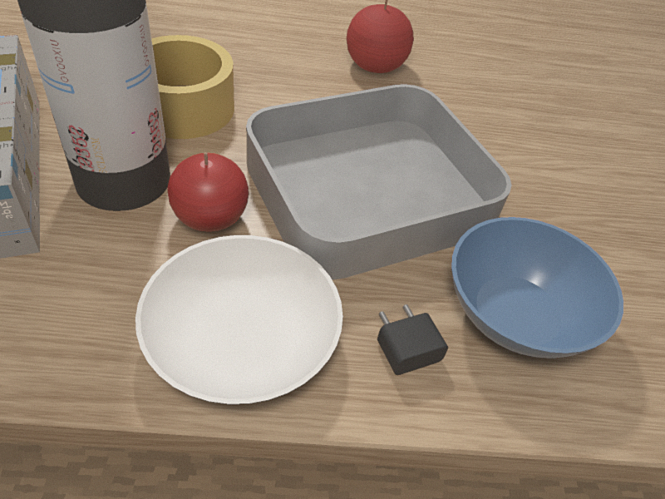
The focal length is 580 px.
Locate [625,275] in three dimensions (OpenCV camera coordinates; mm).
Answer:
(236, 21, 470)

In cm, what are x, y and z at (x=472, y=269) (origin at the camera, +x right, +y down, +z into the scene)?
(10.5, 1.5, 43.8)

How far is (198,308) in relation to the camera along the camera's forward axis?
40.4 cm

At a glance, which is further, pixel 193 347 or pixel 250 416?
pixel 193 347

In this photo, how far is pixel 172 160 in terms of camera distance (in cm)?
50.7

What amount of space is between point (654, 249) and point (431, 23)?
15.31 inches

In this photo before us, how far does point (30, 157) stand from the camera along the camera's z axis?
0.453 m

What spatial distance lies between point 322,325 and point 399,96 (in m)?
0.262

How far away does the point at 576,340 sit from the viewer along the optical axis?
0.403 meters

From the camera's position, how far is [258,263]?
1.389 ft

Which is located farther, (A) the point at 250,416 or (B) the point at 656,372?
(B) the point at 656,372

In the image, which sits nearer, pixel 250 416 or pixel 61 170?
pixel 250 416

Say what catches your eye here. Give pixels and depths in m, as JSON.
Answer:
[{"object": "bowl", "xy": [535, 288], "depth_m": 0.446}, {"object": "plug", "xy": [411, 342], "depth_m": 0.382}]

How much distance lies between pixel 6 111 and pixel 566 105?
0.532 m

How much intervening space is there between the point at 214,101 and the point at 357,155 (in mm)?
136

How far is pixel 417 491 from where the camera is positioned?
1238 millimetres

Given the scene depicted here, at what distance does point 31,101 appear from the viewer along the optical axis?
498 millimetres

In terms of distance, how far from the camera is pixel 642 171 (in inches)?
22.21
